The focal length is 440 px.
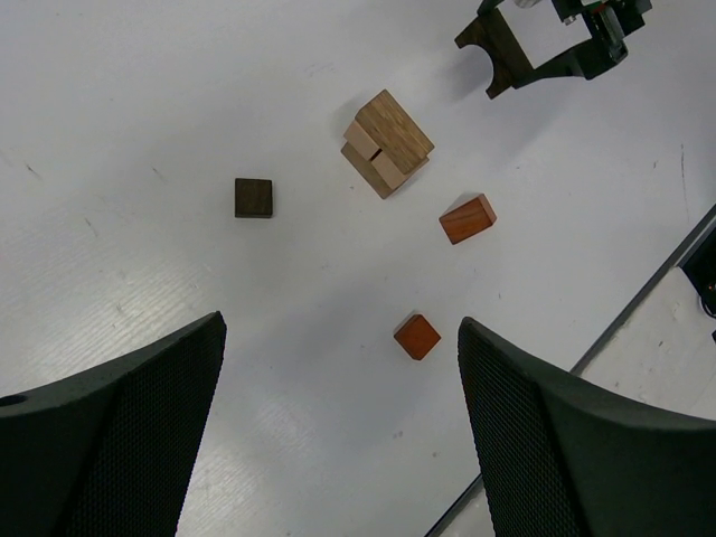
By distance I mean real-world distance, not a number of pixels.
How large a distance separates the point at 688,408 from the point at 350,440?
1.304ft

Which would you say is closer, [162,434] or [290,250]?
[162,434]

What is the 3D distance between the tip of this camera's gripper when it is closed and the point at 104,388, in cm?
7.9

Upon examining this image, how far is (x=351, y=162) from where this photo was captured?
0.399 meters

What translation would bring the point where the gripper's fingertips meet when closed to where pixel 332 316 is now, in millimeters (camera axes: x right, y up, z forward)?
(-15, -21, 230)

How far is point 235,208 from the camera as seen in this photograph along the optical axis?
1.158 ft

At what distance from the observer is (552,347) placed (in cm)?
44.3

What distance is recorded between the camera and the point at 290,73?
1.291ft

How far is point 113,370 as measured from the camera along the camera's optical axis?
9.4cm

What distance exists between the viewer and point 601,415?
0.067 metres

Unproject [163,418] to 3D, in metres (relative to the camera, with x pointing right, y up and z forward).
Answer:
(-0.046, -0.035, 0.104)

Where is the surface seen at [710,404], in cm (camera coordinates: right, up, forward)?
(41.0, -15.4, 50.0)

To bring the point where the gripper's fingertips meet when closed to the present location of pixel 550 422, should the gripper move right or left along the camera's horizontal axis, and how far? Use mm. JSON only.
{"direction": "right", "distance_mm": 40}

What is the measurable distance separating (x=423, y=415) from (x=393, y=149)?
0.765 feet

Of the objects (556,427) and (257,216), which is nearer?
(556,427)

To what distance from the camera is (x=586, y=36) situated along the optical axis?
0.505 metres

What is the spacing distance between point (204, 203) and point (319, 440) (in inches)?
8.60

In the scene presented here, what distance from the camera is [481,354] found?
12.0cm

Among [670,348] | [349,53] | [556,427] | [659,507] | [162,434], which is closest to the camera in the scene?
[659,507]

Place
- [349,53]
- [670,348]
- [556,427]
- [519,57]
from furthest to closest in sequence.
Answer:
[670,348] → [349,53] → [519,57] → [556,427]

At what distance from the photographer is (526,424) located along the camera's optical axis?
3.47 inches

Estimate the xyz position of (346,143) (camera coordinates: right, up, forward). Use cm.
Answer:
(-0.9, 11.2, 38.5)

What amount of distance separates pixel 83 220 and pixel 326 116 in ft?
0.717

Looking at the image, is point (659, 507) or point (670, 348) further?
point (670, 348)

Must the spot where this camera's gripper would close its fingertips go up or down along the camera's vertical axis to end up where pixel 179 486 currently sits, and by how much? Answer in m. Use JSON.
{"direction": "down", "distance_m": 0.038}

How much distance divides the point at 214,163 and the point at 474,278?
0.260 meters

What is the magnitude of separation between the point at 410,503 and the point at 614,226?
366 mm
